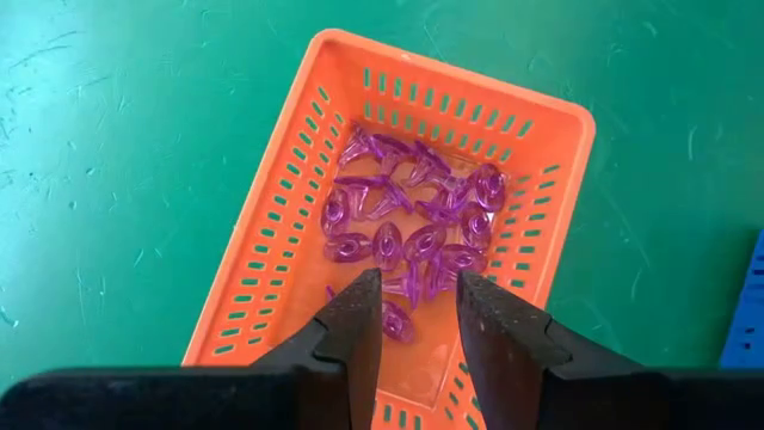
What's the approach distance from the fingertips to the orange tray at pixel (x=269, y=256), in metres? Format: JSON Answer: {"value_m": 0.051}
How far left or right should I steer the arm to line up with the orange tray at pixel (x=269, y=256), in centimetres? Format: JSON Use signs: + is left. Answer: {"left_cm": 5.9}
